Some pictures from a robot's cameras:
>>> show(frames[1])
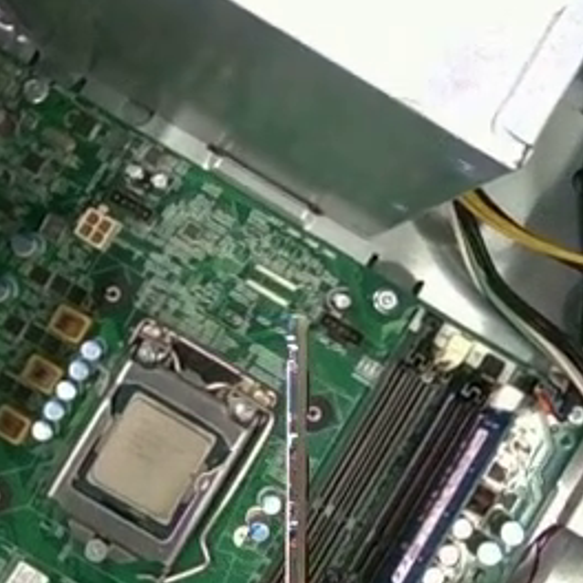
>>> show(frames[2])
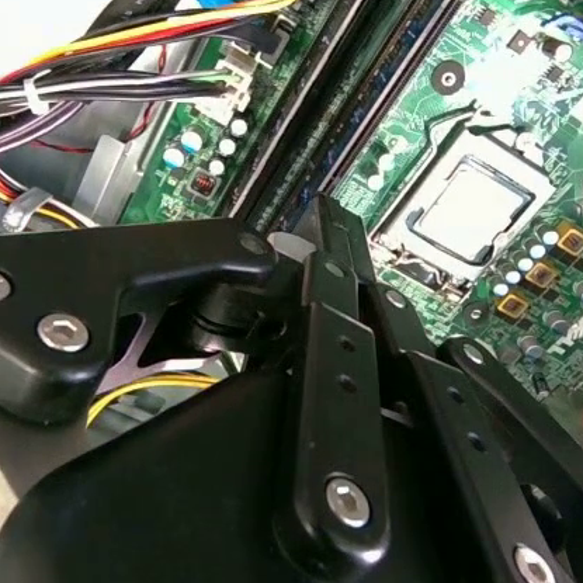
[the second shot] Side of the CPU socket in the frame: right.
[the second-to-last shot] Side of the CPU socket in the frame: left.
